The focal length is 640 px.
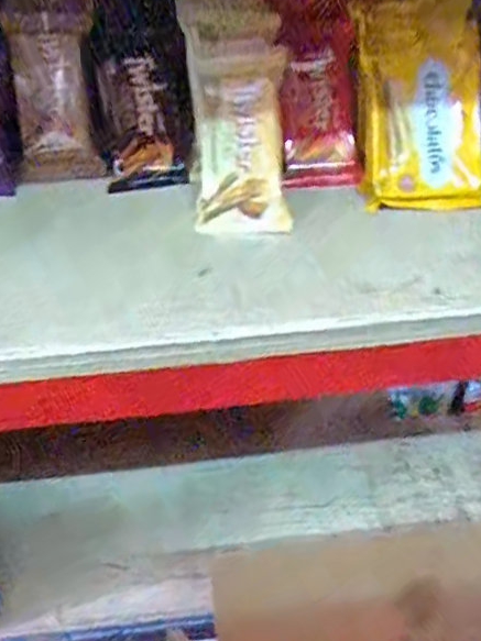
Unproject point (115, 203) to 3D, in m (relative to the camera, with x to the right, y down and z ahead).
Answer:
(-0.112, -0.104, 0.571)

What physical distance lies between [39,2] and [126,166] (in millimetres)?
145

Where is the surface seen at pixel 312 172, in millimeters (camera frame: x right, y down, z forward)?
(62, -128, 555)

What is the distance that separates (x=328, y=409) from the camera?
891 mm

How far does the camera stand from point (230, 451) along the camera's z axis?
885mm

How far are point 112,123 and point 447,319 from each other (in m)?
0.353

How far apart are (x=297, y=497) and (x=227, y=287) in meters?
0.448

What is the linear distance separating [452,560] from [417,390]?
39.1 centimetres

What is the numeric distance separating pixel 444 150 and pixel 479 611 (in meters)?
0.390

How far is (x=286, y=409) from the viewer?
87.4cm

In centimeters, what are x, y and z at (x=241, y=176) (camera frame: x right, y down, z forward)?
(0.1, -11.4, 51.1)

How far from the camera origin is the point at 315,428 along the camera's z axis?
0.899m

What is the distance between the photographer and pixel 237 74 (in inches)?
19.90

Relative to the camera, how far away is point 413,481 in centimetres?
83.4

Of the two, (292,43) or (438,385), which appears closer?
(292,43)

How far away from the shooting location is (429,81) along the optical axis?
0.523m

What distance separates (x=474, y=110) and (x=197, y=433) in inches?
21.09

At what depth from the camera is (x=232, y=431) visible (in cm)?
87.7

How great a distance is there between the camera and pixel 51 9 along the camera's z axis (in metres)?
0.560

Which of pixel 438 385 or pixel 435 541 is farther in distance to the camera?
pixel 438 385

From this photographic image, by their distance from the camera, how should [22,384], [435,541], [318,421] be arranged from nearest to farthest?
[22,384], [435,541], [318,421]

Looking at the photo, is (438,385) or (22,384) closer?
(22,384)

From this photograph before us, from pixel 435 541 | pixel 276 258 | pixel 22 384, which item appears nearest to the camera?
pixel 22 384
